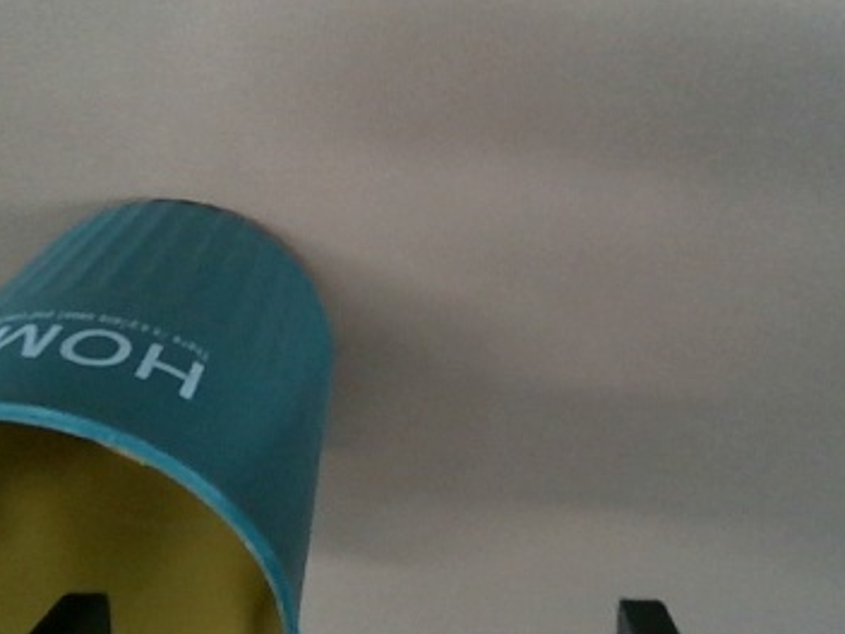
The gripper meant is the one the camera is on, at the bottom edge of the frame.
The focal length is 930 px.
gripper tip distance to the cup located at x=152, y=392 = 2.3 inches
